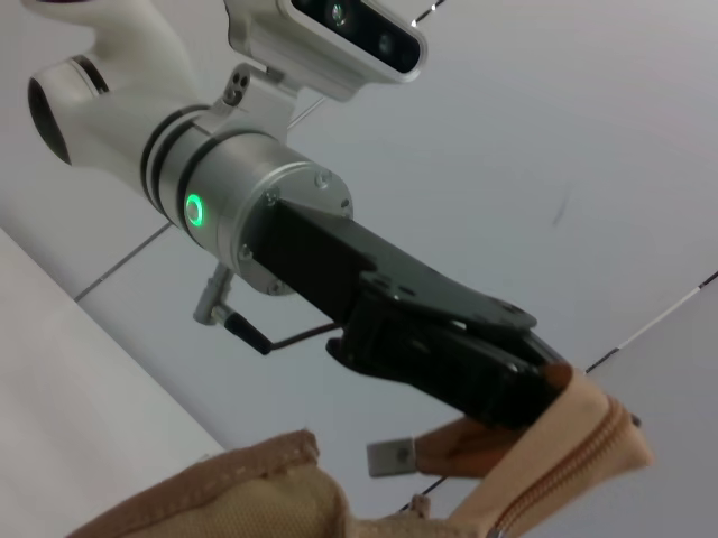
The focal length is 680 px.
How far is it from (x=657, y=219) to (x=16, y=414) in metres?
0.597

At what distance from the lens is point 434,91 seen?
66.0cm

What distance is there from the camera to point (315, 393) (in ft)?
2.356

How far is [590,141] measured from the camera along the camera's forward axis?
67.5cm

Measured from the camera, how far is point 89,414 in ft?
1.803

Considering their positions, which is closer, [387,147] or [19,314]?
[19,314]

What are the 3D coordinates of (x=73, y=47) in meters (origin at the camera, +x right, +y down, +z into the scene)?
(-0.267, -0.203, 0.624)

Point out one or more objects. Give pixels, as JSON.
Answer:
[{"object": "zipper", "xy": [557, 478]}]

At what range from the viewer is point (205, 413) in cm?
71.3

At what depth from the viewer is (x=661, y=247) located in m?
0.695

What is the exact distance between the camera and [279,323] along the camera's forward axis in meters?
0.698

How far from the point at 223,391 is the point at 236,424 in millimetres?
39

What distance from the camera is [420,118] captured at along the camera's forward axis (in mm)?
664

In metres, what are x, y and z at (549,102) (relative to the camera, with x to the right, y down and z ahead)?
(0.178, -0.164, 0.667)

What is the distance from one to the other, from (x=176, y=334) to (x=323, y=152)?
236mm

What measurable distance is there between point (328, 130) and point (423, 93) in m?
0.099
